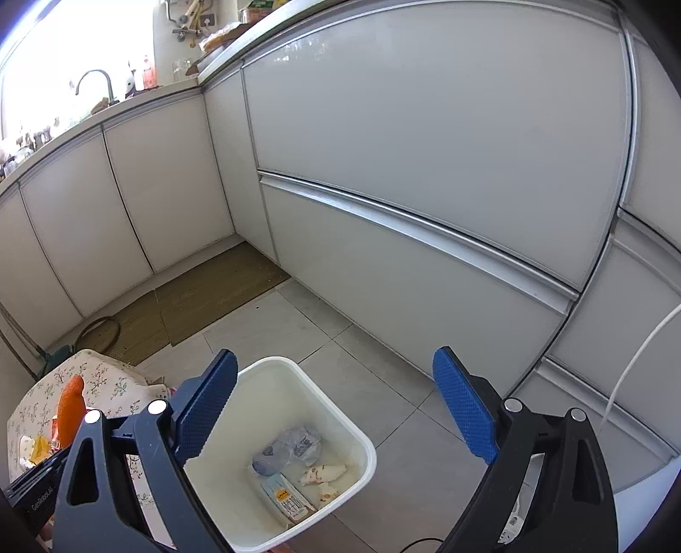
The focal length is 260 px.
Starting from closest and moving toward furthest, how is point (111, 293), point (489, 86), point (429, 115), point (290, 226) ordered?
point (489, 86) < point (429, 115) < point (290, 226) < point (111, 293)

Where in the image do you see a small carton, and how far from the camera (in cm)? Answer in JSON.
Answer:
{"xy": [287, 500], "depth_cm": 36.2}

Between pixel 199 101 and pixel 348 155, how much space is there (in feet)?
2.545

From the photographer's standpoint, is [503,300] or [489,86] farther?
[503,300]

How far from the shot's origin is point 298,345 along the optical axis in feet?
2.333

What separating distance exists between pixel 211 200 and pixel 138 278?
45.0cm

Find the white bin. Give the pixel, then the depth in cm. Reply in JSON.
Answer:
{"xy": [357, 438], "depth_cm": 26.3}

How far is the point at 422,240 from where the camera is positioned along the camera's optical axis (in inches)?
14.07

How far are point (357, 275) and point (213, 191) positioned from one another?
0.759 meters

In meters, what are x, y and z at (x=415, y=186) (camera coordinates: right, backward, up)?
(0.107, -0.325, 0.127)

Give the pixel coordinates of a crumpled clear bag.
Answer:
[294,446]

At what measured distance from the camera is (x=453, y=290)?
13.97 inches

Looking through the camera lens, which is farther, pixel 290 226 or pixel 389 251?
pixel 290 226

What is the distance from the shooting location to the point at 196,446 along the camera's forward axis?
0.064 meters

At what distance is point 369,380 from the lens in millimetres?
608

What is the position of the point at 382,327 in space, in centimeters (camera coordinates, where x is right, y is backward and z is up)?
(10.1, -55.5, -9.8)

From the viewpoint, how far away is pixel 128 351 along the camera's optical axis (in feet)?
2.300

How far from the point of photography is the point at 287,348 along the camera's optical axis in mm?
706

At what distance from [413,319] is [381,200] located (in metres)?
0.217

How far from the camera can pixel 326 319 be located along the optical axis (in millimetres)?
780
